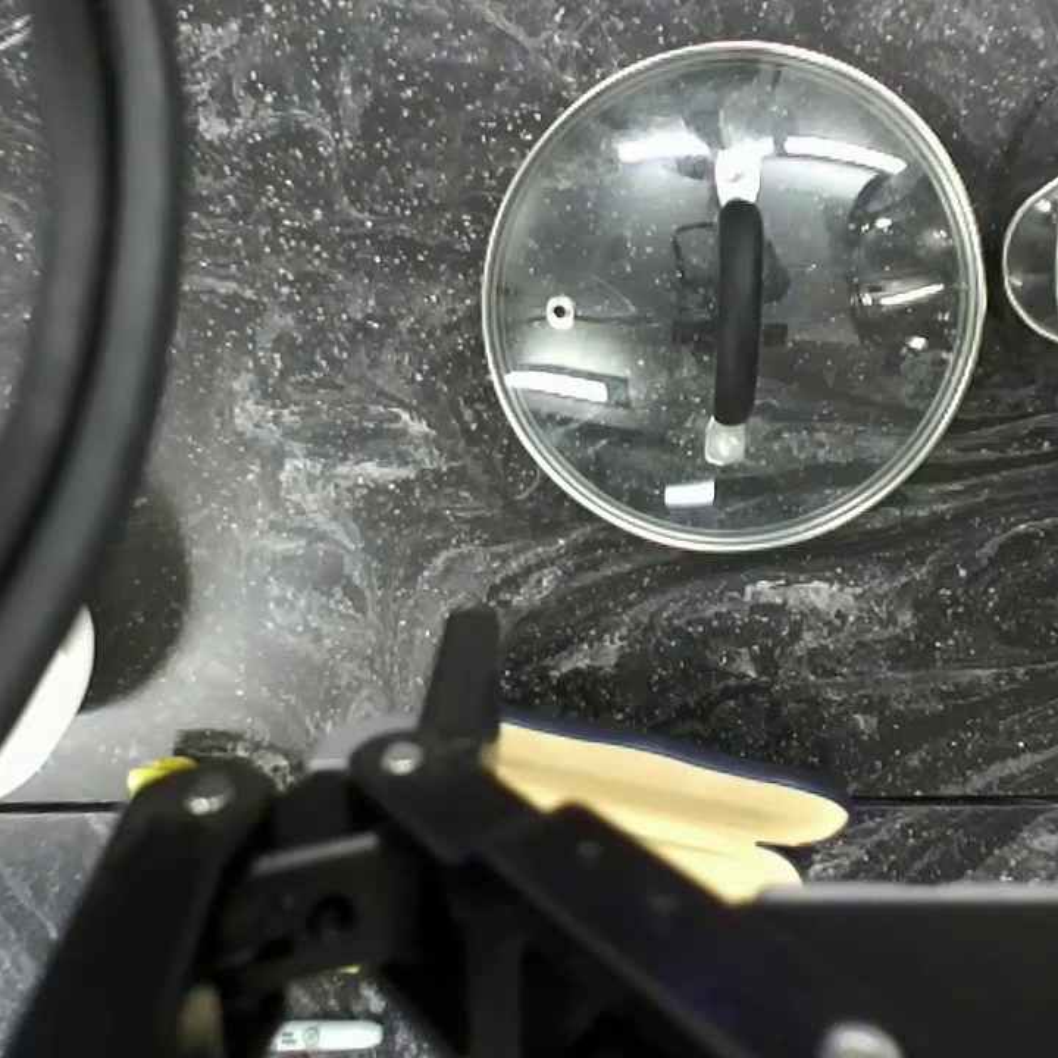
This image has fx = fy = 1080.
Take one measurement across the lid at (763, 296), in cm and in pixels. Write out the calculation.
True size ≈ 17.0 cm
Endpoints: (484, 296), (983, 296)
Apparent size = 983 − 484 = 499 px
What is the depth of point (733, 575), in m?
0.397
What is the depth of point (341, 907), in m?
0.114
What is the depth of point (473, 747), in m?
0.123
